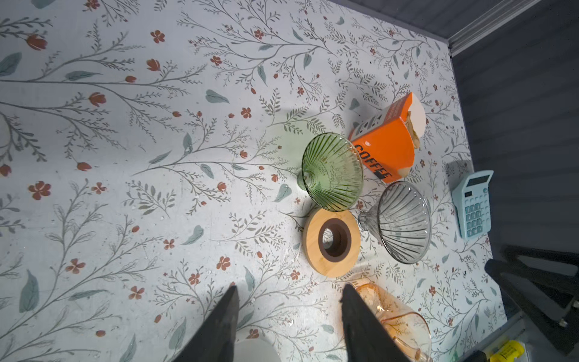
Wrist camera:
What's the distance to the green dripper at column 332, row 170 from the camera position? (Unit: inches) 12.1 inches
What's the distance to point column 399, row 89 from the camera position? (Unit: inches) 18.2 inches
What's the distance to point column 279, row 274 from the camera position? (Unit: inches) 11.4 inches
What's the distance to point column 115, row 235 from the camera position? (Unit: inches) 8.8 inches
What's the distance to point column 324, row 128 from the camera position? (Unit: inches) 14.2 inches
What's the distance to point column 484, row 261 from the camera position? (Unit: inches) 19.7 inches
